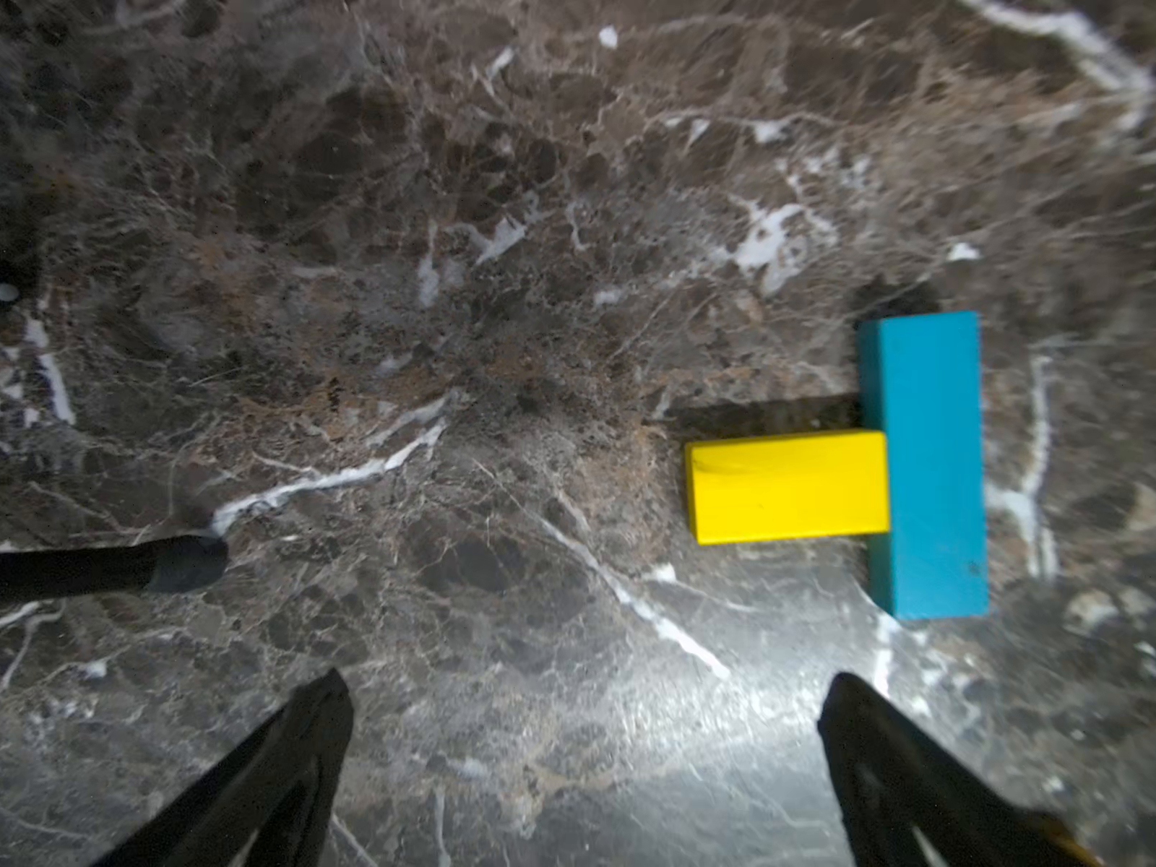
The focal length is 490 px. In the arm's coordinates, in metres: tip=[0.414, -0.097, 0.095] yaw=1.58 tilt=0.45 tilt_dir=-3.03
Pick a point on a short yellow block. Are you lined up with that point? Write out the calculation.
Short yellow block: at (789, 485)
Going straight down, the gripper lands at: (588, 565)
Gap right in the picture ≈ 0.065 m
Gap up in the picture ≈ 0.028 m
Picture right, in the arm's axes = (cos(yaw), sin(yaw)) = (cos(1.58), sin(1.58)) = (-0.009, 1.000)
Picture up, in the arm's axes = (-sin(yaw), cos(yaw)) = (-1.000, -0.009)
Move = gap right × picture right + gap up × picture up = 0.065 × (-0.009, 1.000) + 0.028 × (-1.000, -0.009) = (-0.029, 0.065) m
New position = tip + move = (0.414, -0.097) + (-0.029, 0.065) = (0.385, -0.032) m
Distance to move = √((-0.029)² + 0.065²) = 0.071 m
Lined up (within 0.02 m)? 0.071 ≥ 0.02, so no
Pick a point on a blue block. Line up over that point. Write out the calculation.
Blue block: at (923, 466)
Going straight down, the gripper lands at: (588, 565)
Gap right in the picture ≈ 0.105 m
Gap up in the picture ≈ 0.035 m
Picture right, in the arm's axes = (cos(yaw), sin(yaw)) = (cos(1.58), sin(1.58)) = (-0.009, 1.000)
Picture up, in the arm's axes = (-sin(yaw), cos(yaw)) = (-1.000, -0.009)
Move = gap right × picture right + gap up × picture up = 0.105 × (-0.009, 1.000) + 0.035 × (-1.000, -0.009) = (-0.036, 0.105) m
New position = tip + move = (0.414, -0.097) + (-0.036, 0.105) = (0.378, 0.008) m
Distance to move = √((-0.036)² + 0.105²) = 0.111 m
Lined up before moving (within 0.02 m)? 0.111 ≥ 0.02, so no
